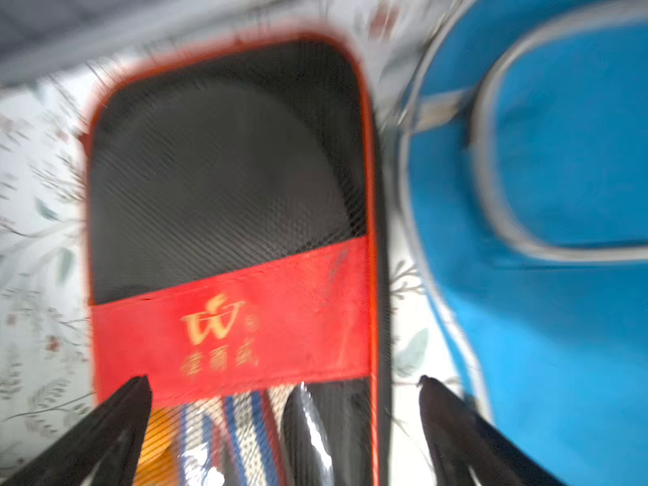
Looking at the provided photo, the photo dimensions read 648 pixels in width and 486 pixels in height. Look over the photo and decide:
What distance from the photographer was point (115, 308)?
133 millimetres

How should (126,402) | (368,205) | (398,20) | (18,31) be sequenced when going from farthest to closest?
(18,31) > (398,20) > (368,205) > (126,402)

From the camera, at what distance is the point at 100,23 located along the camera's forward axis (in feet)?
0.557

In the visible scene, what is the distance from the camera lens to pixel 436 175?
12.1cm

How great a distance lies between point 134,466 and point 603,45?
0.193 m

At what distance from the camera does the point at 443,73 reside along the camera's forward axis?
0.392 feet

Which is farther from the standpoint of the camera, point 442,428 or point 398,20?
point 398,20

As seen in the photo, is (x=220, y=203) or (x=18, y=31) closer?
(x=220, y=203)

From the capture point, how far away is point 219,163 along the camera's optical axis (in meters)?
0.124

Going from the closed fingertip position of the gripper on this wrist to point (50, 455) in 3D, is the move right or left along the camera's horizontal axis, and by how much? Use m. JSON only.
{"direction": "left", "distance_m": 0.048}

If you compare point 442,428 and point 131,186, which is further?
point 131,186

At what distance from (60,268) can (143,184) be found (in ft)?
0.418

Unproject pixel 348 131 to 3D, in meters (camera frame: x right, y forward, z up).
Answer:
(0.009, 0.116, 0.044)

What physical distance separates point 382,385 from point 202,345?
0.085 m

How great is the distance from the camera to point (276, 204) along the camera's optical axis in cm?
12.2

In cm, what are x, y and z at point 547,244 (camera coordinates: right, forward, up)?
(7.8, 10.8, 0.0)

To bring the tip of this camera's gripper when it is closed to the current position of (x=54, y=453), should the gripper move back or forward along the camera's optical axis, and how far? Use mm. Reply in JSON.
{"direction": "back", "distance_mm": 41}

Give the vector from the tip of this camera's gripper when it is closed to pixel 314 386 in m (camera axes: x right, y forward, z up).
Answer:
(0.008, 0.028, -0.010)

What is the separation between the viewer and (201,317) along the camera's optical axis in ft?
0.419

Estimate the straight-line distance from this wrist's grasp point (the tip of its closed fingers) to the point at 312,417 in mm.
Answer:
39

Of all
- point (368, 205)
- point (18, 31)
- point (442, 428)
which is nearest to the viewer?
point (442, 428)

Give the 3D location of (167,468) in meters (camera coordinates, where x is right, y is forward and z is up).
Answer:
(-0.083, 0.136, -0.111)

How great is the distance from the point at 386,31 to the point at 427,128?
2.35 inches

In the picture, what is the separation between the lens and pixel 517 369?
116 millimetres

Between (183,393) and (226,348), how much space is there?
0.112 ft

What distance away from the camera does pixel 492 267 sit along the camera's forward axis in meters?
0.115

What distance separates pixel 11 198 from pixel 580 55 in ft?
1.118
